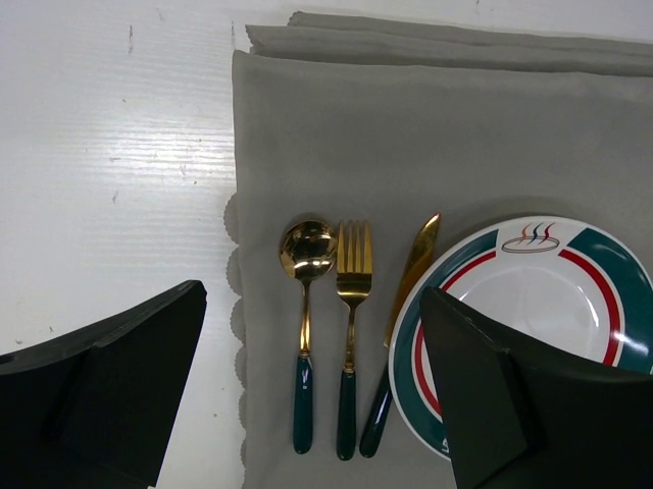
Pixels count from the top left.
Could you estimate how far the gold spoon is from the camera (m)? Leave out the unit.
0.260

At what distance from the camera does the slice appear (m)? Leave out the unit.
Not in this picture

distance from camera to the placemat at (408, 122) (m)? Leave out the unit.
0.252

